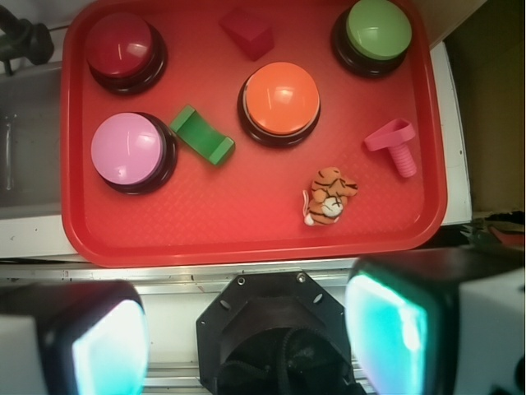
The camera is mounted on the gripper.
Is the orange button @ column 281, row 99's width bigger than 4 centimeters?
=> Yes
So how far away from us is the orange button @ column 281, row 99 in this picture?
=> 10.2 inches, roughly.
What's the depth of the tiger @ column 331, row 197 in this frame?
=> The camera is 10.3 inches from the tiger @ column 331, row 197.
